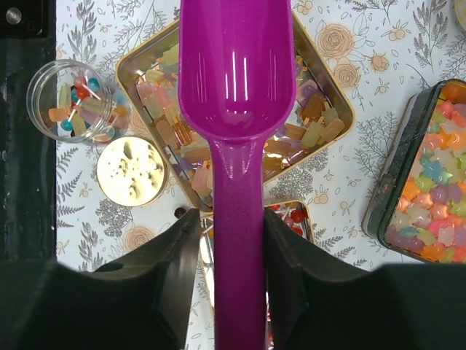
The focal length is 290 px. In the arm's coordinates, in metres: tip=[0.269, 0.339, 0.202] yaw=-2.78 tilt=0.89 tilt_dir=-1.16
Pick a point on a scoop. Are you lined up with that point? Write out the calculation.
Scoop: pixel (237, 91)
Spot straight below the gripper: (230, 215)
Offset right in the image ≈ 0.002 m
Offset up in the image ≈ 0.068 m
Image right, in the arm's axes = (cos(yaw), sin(yaw)) = (cos(-2.78), sin(-2.78)) = (-0.935, -0.354)
Image up, in the arm's axes = (-sin(yaw), cos(yaw)) = (0.354, -0.935)
Move = offset right · image right + offset up · image up = 0.002 · (-0.935, -0.354) + 0.068 · (0.354, -0.935) = (0.022, -0.064) m
New position = tip + move = (0.269, 0.339) + (0.022, -0.064) = (0.291, 0.275) m
Length of the move = √(0.022² + (-0.064)²) = 0.068 m
Lined up (within 0.02 m)? 0.068 ≥ 0.02, so no
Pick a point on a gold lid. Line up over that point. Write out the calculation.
Gold lid: pixel (132, 169)
Spot straight below the gripper: (230, 215)
Offset right in the image ≈ -0.130 m
Offset up in the image ≈ 0.032 m
Image right, in the arm's axes = (cos(yaw), sin(yaw)) = (cos(-2.78), sin(-2.78)) = (-0.935, -0.354)
Image up, in the arm's axes = (-sin(yaw), cos(yaw)) = (0.354, -0.935)
Move = offset right · image right + offset up · image up = -0.130 · (-0.935, -0.354) + 0.032 · (0.354, -0.935) = (0.133, 0.016) m
New position = tip + move = (0.269, 0.339) + (0.133, 0.016) = (0.402, 0.355) m
Length of the move = √(0.133² + 0.016²) = 0.134 m
Already lined up (within 0.02 m)? 0.134 ≥ 0.02, so no
